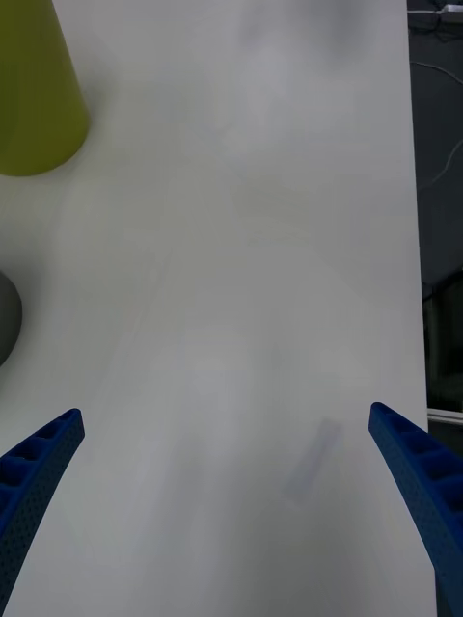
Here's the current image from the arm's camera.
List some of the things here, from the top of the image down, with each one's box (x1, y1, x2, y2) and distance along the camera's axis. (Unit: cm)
1. yellow-green cup: [0, 0, 90, 175], 42.4 cm
2. white cable: [417, 139, 463, 192], 149.0 cm

